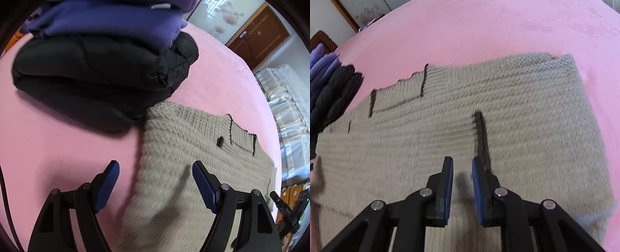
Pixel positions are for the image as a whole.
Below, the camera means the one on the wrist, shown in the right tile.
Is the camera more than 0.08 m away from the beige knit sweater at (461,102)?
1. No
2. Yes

2.

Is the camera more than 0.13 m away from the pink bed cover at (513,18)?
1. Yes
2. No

1.

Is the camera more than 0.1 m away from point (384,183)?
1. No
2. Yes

2.

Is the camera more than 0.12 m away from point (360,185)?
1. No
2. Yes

2.

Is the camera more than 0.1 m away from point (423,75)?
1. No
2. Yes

2.

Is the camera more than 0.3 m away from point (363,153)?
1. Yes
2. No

2.

